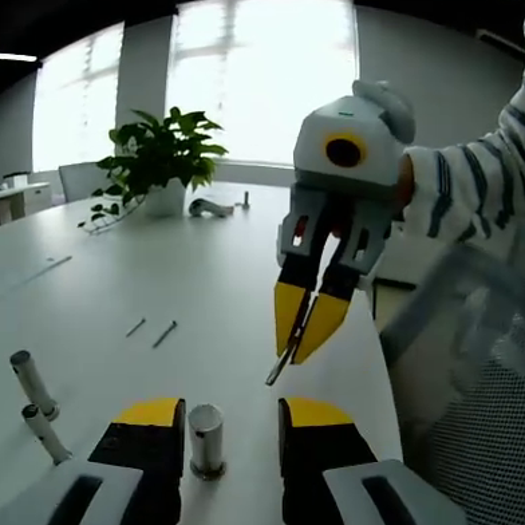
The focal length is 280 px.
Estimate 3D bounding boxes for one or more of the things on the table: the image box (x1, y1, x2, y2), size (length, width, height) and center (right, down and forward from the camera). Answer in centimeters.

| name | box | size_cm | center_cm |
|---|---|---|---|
| metal cylinder | [188, 404, 225, 479] | [2.0, 1.7, 6.4] | [-3.2, 11.5, 14.9] |

